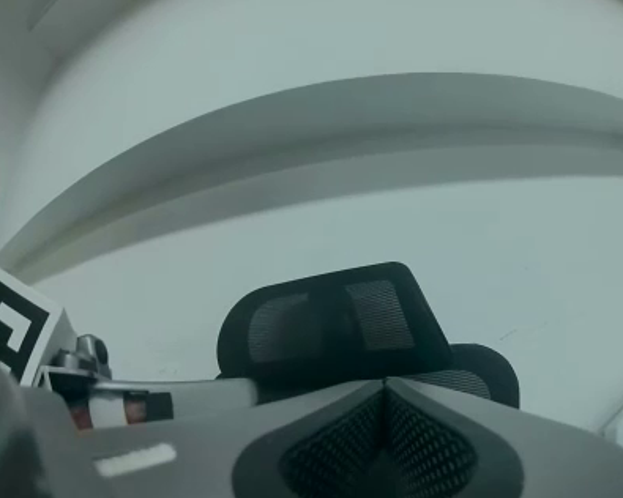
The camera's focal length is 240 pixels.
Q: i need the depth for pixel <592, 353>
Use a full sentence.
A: The z-distance from the camera to pixel <592, 353> is 0.257 metres.
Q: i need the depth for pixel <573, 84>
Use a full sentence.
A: The z-distance from the camera to pixel <573, 84> is 0.266 metres.
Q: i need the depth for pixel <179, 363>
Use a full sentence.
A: The z-distance from the camera to pixel <179, 363> is 0.523 metres.
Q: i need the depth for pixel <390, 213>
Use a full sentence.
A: The z-distance from the camera to pixel <390, 213> is 0.474 metres.
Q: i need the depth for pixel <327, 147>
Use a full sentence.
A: The z-distance from the camera to pixel <327, 147> is 0.551 metres.
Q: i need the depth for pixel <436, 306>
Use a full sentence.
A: The z-distance from the camera to pixel <436, 306> is 0.402 metres.
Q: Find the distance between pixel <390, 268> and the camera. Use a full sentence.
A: The photo places pixel <390, 268> at a depth of 0.349 metres.
